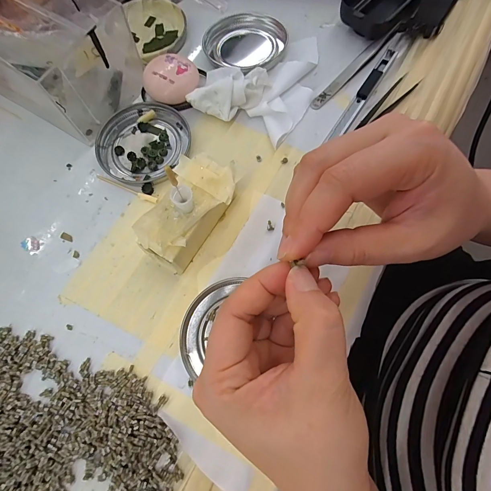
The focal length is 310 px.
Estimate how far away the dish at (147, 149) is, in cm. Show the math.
Endpoints: (94, 146), (190, 146)
True span ≈ 8.4 cm
Span in the image = 190 − 94 = 96 px
Depth = focal length × true span / span in the image = 310 × 8.4 / 96 = 27.1 cm
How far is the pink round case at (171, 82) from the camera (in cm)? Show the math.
Endpoints: (143, 79), (199, 79)
True span ≈ 5.1 cm
Span in the image = 199 − 143 = 56 px
Depth = focal length × true span / span in the image = 310 × 5.1 / 56 = 28.2 cm
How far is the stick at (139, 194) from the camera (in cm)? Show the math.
Endpoints: (97, 177), (158, 200)
True span ≈ 5.3 cm
Span in the image = √((158 − 97)² + (200 − 177)²) = 65 px
Depth = focal length × true span / span in the image = 310 × 5.3 / 65 = 25.3 cm
